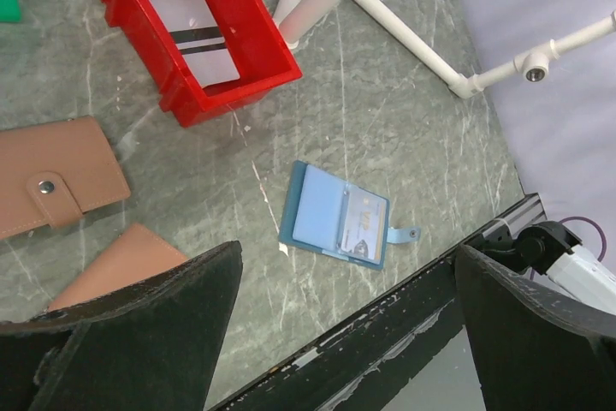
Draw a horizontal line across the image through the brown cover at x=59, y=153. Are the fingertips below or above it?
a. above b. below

b

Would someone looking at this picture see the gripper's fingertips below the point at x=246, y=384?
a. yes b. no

b

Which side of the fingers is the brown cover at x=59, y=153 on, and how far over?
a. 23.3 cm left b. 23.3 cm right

a

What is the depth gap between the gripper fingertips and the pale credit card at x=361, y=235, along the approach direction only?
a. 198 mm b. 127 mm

a

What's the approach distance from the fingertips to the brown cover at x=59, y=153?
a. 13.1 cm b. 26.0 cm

a

